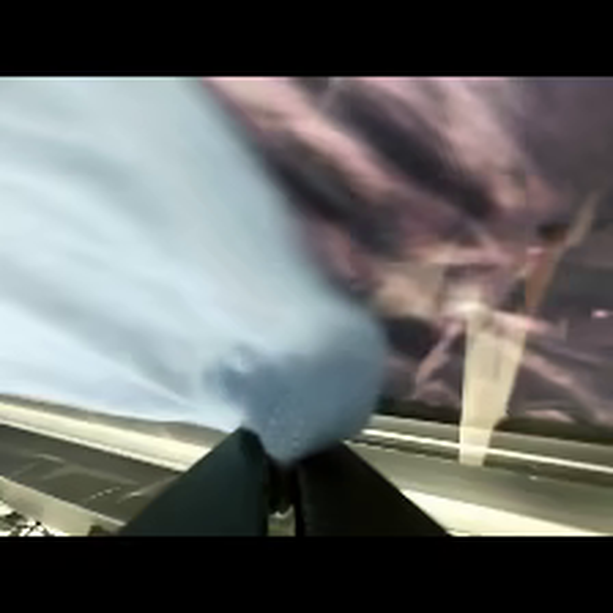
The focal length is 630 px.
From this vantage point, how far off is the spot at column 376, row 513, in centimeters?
Somewhere near 10.5 cm.
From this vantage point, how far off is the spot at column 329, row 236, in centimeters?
Somewhere near 13.4 cm.
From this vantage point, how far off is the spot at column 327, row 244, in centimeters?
Somewhere near 13.6 cm.
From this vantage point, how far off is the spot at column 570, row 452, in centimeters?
Somewhere near 16.9 cm.
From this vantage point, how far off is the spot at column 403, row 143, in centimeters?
Somewhere near 10.4 cm.
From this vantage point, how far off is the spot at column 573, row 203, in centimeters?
Somewhere near 10.2 cm.
